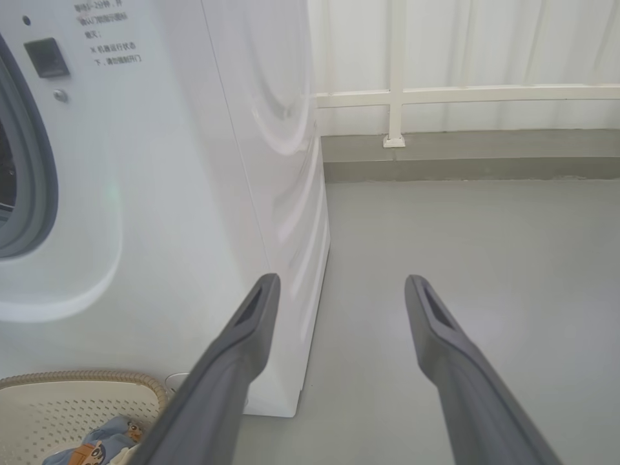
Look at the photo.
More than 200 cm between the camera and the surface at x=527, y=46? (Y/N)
N
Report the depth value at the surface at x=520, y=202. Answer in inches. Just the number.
33.3
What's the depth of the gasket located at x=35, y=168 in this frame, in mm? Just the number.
266
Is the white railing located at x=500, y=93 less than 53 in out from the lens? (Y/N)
Y
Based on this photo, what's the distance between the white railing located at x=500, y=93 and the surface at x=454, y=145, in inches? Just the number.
7.7
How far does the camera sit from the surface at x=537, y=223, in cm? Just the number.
76.3
